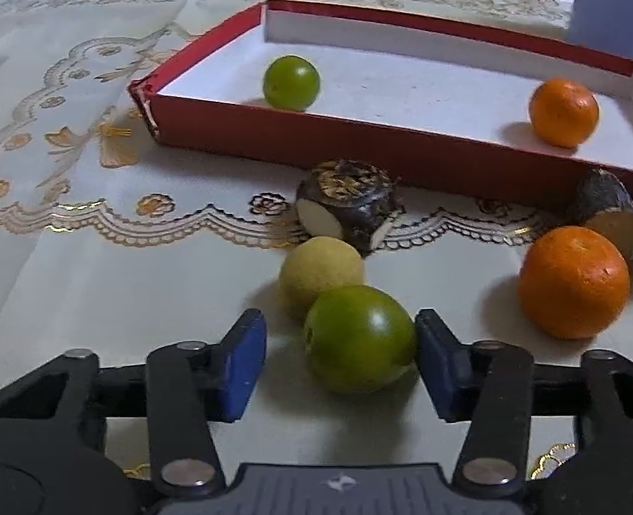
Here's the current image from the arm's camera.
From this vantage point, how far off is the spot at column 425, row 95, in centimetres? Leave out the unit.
32.4
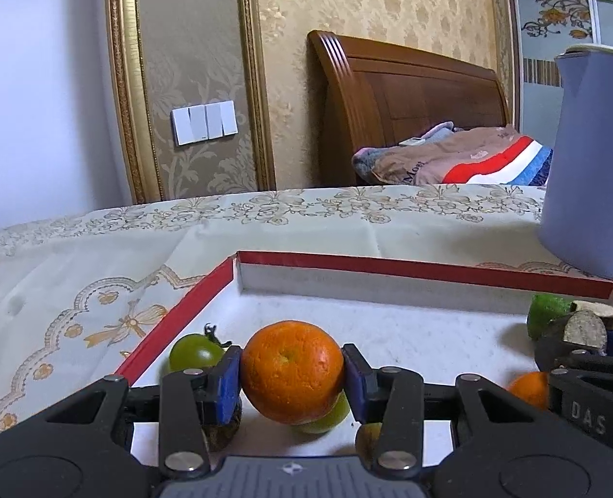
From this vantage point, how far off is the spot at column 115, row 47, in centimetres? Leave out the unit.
61.9
